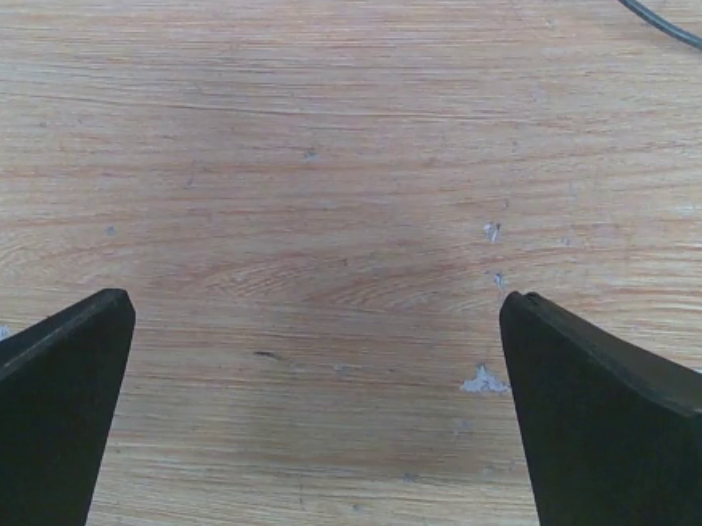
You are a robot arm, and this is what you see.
Give me the range from the camera to point (498, 147). 7.5 in.
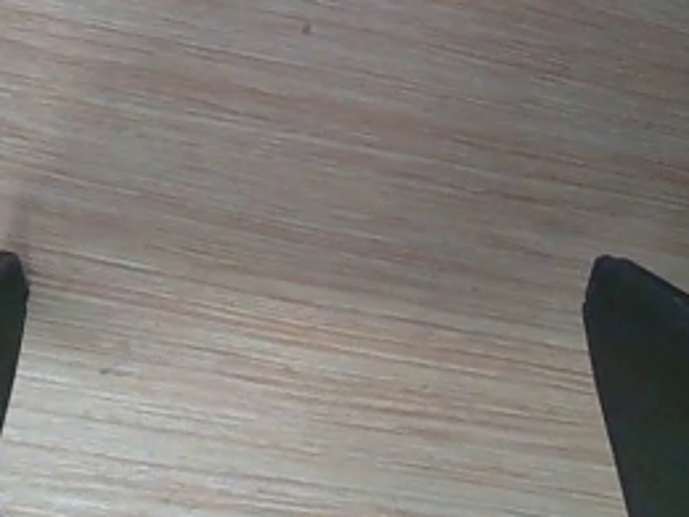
Give me the range from the camera to point (594, 139). 6.3 in.
